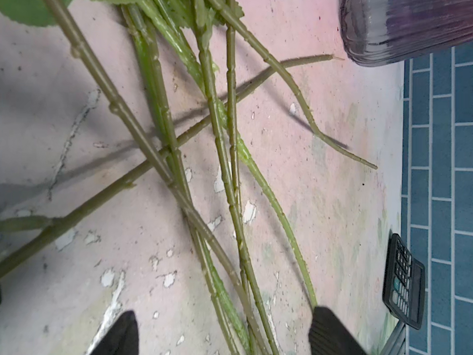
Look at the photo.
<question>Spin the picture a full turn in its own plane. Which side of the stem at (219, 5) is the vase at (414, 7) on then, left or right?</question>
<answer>right</answer>
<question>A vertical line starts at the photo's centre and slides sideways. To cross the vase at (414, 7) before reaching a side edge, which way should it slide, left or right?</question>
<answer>right</answer>
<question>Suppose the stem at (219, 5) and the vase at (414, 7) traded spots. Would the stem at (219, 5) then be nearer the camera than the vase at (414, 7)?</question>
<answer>no</answer>
